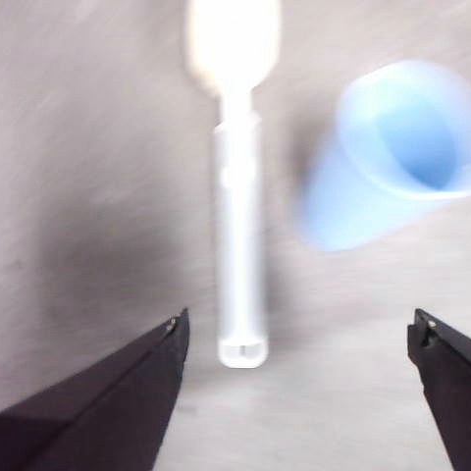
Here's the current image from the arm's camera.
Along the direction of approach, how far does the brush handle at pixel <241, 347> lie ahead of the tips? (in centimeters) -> 11.7 cm forward.
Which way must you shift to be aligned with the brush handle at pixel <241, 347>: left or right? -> Pretty sure it's left.
